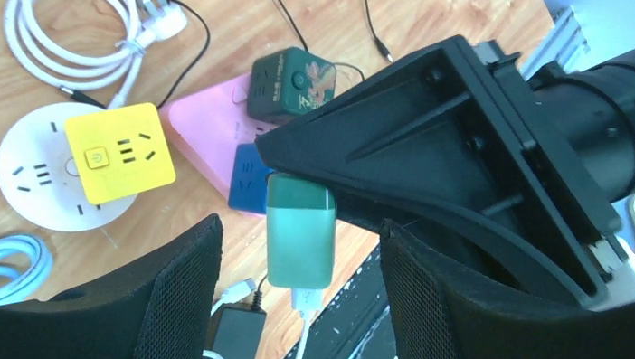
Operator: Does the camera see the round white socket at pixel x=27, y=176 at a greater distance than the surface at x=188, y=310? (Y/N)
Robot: Y
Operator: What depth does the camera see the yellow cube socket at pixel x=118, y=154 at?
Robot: 25 cm
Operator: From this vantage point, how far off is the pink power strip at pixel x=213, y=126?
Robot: 33 cm
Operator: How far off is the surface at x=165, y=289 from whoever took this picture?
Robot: 9 cm
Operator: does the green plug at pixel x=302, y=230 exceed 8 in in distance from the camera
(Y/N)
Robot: N
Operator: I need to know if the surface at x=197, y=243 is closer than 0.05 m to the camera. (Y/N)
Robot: N
